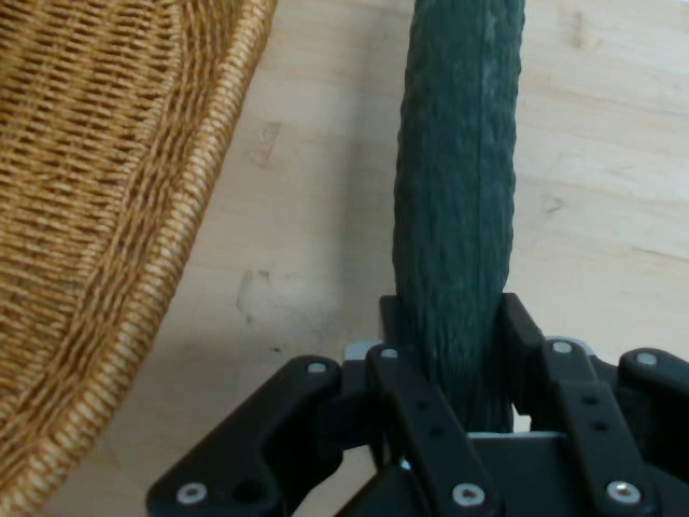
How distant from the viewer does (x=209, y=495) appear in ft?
0.330

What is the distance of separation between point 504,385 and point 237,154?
152mm

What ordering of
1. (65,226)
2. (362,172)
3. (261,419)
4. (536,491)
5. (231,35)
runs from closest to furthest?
1. (536,491)
2. (261,419)
3. (231,35)
4. (65,226)
5. (362,172)

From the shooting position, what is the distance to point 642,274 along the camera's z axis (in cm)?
27.1

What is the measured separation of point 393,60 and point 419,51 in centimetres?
10.5

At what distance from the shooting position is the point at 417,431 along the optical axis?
11.1 centimetres

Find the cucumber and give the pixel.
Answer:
[458,206]

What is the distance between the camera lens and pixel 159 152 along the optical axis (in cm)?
26.1

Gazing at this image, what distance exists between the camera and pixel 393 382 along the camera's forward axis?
130mm

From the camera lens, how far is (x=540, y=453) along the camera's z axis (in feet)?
0.372

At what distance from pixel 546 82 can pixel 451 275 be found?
0.163 m

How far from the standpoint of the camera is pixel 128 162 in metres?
0.260

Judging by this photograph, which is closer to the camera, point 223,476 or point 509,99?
point 223,476

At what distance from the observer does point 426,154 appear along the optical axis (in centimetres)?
18.6

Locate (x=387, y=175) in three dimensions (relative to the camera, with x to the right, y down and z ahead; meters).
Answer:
(0.018, -0.035, 0.277)

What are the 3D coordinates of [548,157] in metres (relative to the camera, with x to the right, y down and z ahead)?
(0.089, -0.044, 0.287)

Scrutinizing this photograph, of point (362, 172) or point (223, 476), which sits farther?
point (362, 172)

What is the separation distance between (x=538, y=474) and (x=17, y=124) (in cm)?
24.2
